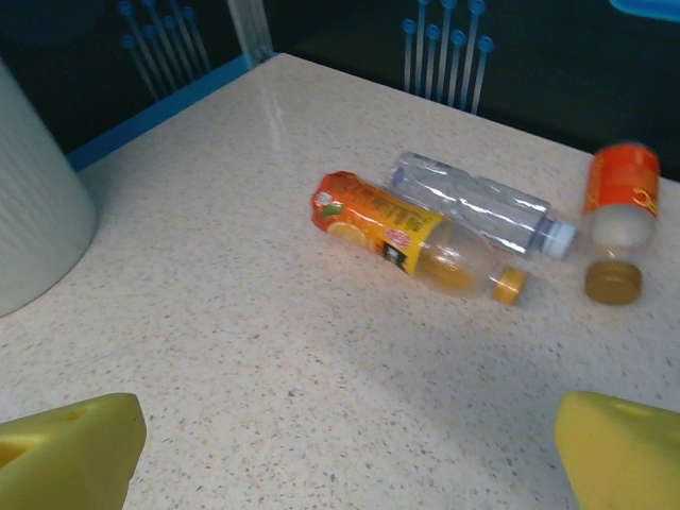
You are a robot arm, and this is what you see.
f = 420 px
[request] If a left-to-right scan line sweeps across the photo, does it pass the gripper after or before the orange-labelled bottle at pixel <622, 207>?
[reply] Before
[request] A point further along the ray from the orange-juice bottle at pixel <388, 227> past the orange-labelled bottle at pixel <622, 207> lies on which side of the orange-labelled bottle at pixel <622, 207>, left or right?
[reply] Right
